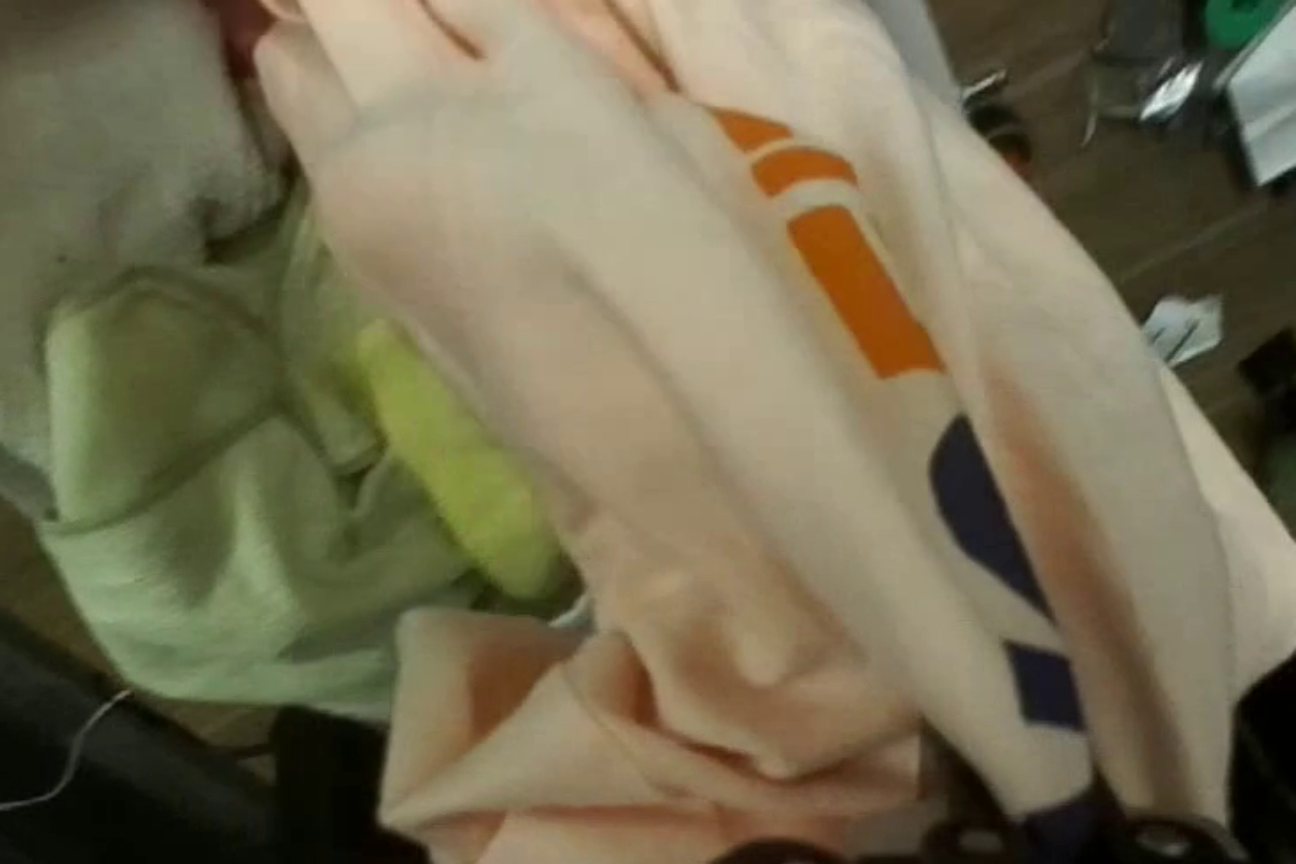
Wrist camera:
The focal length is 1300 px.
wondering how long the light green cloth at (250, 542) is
150 millimetres
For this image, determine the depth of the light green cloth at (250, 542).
394 millimetres
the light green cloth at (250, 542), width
103 millimetres
